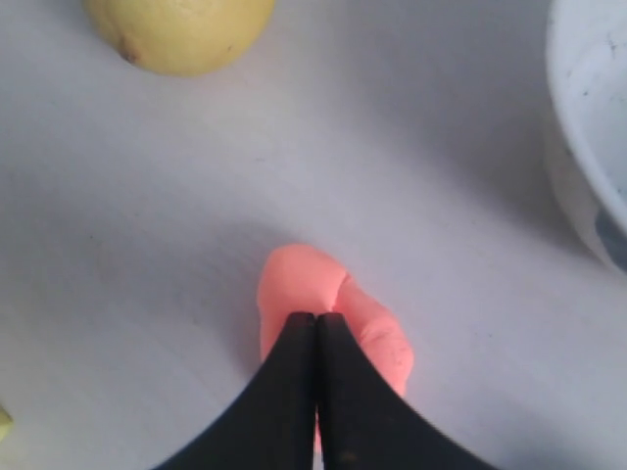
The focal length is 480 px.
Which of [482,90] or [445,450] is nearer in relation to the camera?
[445,450]

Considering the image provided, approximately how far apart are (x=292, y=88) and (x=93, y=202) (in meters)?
0.074

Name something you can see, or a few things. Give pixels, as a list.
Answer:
- white bowl (588, 147)

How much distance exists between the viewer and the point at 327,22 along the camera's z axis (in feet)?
0.569

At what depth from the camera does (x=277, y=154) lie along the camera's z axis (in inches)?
6.18

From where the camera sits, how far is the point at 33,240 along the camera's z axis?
0.487ft

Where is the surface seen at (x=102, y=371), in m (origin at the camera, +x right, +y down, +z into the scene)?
(-0.058, 0.044, 0.136)

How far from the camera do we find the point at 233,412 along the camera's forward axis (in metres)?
0.075

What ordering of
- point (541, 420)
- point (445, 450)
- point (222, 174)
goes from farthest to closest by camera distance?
point (222, 174)
point (541, 420)
point (445, 450)

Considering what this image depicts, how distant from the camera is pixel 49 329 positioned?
14.0 cm

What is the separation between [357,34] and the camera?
172mm

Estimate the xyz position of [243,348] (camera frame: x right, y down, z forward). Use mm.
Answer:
(-19, 38, 138)

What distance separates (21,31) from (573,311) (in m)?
0.205

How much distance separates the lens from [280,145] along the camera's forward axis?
158 millimetres

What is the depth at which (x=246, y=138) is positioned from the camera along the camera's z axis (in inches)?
6.25

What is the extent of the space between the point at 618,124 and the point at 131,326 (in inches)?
6.21

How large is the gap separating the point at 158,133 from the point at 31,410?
0.290ft

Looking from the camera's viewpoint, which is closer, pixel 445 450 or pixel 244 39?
pixel 445 450
